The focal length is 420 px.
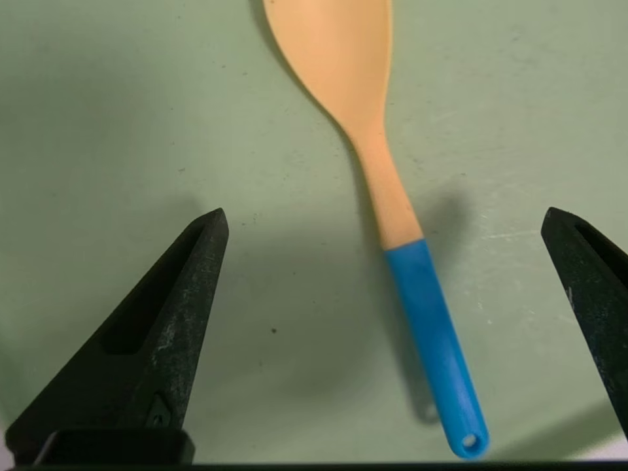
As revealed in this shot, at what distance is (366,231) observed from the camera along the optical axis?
152 mm

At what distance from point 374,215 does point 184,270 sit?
0.08m

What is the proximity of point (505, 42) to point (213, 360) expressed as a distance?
156 mm

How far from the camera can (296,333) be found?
0.509 feet

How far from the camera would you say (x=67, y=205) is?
149 millimetres

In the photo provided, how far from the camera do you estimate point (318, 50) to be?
0.14 meters

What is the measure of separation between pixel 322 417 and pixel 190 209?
0.09 meters

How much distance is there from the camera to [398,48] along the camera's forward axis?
14.6 centimetres

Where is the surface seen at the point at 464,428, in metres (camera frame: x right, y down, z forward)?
(0.051, 0.065, 0.137)

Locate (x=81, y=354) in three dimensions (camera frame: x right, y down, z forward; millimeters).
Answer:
(-40, 20, 76)

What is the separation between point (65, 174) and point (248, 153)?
6.2cm

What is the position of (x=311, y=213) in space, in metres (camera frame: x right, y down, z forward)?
(-0.001, -0.008, 0.151)

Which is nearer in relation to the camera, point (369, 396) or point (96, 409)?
point (96, 409)

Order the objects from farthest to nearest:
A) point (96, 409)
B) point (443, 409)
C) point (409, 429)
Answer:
point (409, 429), point (443, 409), point (96, 409)

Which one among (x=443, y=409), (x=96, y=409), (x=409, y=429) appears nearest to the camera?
(x=96, y=409)

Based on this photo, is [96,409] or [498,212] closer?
[96,409]

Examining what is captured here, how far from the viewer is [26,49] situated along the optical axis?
145 mm

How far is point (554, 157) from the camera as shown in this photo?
15.1 cm

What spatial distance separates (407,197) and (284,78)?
0.197 feet

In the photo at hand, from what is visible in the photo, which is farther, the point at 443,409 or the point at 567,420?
the point at 567,420

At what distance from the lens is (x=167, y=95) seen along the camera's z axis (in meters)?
0.15

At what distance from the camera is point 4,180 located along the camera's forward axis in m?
0.15
